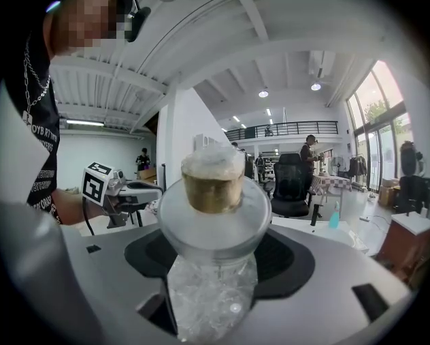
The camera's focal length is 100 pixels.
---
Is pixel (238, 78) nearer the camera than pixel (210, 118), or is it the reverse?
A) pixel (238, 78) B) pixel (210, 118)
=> B
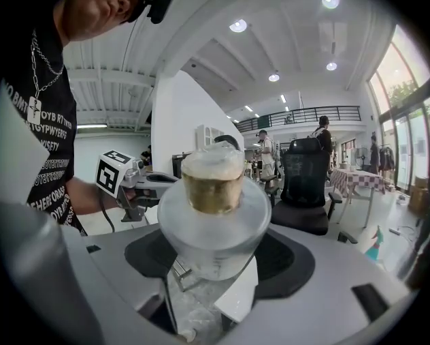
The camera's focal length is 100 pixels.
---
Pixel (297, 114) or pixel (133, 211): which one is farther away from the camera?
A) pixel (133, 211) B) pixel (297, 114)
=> B
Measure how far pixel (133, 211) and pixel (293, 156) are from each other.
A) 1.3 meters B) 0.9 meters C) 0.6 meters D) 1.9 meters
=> A
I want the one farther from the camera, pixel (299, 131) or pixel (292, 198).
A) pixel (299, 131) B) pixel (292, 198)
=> A
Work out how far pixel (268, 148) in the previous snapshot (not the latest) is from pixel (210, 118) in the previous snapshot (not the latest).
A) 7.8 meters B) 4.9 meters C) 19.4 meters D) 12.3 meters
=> B
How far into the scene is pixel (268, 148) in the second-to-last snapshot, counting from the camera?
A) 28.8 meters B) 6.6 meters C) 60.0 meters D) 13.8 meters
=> B
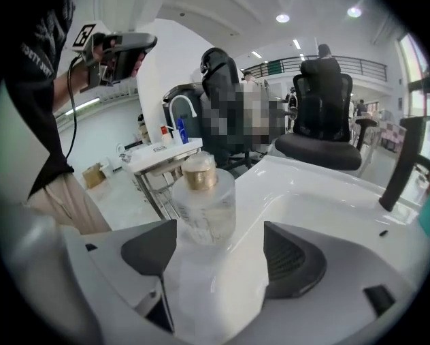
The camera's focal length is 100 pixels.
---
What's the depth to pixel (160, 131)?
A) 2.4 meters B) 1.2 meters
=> B
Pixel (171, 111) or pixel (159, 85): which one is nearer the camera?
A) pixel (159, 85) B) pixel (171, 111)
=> B
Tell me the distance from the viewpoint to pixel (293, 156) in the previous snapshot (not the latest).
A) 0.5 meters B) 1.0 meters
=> B
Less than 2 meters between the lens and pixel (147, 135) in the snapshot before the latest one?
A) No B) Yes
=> A
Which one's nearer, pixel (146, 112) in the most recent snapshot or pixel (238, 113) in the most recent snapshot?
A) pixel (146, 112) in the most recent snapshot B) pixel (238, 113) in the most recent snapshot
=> B
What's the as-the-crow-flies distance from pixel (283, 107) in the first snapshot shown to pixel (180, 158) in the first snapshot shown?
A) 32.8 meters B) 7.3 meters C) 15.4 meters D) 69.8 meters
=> B
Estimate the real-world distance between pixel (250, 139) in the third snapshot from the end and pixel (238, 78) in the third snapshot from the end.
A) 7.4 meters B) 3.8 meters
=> B
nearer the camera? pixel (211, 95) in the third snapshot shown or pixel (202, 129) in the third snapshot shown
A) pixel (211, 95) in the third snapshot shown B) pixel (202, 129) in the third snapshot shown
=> A
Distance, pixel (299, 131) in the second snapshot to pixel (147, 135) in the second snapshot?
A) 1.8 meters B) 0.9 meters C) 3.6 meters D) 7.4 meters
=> D
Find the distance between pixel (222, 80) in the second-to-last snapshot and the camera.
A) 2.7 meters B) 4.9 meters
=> B
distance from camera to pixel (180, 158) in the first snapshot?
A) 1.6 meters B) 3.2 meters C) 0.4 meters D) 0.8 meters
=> A
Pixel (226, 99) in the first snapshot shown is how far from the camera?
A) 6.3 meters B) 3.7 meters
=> A
